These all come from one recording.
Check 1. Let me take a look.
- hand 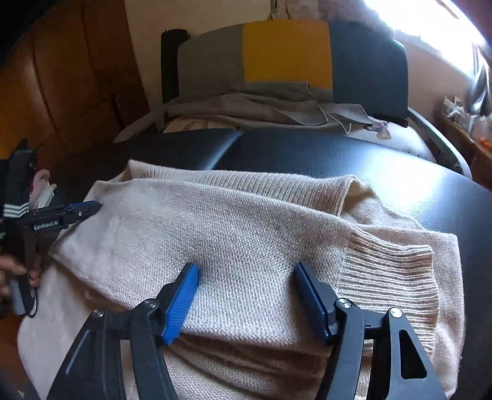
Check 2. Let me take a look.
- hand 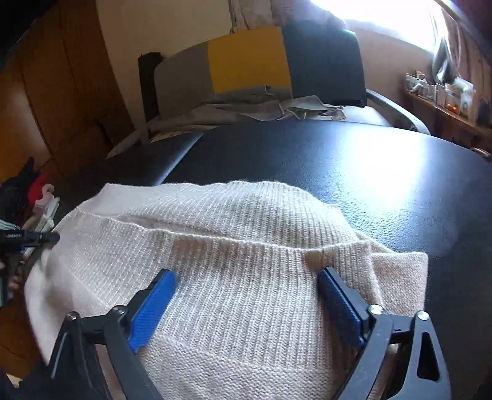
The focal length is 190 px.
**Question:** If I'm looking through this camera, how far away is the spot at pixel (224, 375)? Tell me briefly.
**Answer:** Depth: 73 mm.

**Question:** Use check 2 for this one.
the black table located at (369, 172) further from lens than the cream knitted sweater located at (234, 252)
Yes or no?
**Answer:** Yes

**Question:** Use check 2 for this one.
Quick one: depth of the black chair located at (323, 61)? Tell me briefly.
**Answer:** About 634 mm.

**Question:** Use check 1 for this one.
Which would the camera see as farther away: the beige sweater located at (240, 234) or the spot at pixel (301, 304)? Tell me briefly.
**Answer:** The beige sweater located at (240, 234), by depth.

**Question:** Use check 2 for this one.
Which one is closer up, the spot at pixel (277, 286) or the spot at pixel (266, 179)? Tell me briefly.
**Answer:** The spot at pixel (277, 286) is closer.

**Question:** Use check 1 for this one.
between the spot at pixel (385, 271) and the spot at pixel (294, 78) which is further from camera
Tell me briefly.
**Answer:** The more distant is the spot at pixel (294, 78).

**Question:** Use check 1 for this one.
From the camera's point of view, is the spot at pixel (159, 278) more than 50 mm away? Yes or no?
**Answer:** Yes

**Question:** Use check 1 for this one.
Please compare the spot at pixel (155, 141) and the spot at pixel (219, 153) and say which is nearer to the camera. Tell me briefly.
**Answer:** It looks like the spot at pixel (219, 153) is nearer.

